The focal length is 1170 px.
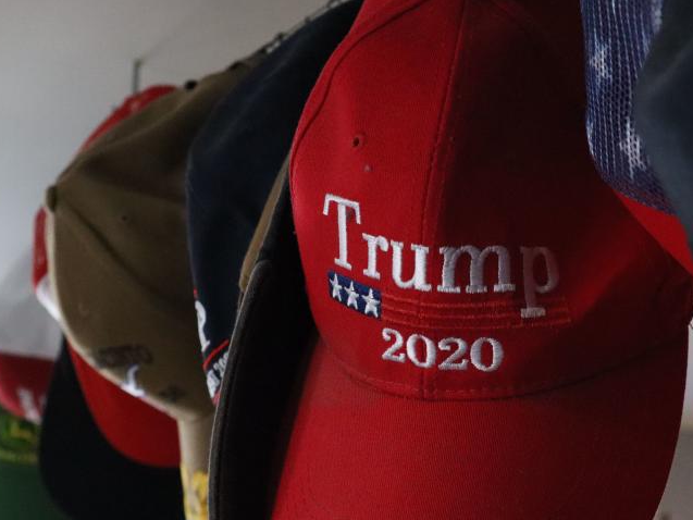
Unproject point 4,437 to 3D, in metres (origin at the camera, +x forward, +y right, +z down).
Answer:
(1.45, -0.42, 0.22)

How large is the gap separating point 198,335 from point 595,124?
0.48 meters

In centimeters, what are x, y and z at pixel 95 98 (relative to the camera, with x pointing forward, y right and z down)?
(129, -27, -18)

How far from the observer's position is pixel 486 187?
0.52 m

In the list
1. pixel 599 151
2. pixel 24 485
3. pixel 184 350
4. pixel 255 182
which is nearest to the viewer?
pixel 599 151

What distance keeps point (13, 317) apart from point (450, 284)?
870 mm

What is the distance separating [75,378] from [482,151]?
654 millimetres

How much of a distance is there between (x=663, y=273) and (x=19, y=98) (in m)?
0.95

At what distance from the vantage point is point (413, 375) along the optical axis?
0.56m

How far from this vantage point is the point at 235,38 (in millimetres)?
1122

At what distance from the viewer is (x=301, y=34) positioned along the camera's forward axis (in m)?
0.72

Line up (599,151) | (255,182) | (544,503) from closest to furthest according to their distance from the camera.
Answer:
(599,151) < (544,503) < (255,182)

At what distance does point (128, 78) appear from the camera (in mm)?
1233

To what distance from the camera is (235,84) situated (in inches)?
33.1

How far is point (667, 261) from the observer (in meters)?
0.51

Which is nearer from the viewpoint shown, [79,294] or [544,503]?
[544,503]

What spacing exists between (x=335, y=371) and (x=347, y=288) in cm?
6

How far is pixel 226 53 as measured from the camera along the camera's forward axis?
1.17 meters

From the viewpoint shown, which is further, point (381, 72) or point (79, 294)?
point (79, 294)

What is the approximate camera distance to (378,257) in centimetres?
55

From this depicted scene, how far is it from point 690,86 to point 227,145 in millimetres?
438

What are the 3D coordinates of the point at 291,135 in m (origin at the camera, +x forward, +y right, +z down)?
(0.68, -0.03, -0.07)

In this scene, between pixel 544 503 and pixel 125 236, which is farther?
pixel 125 236
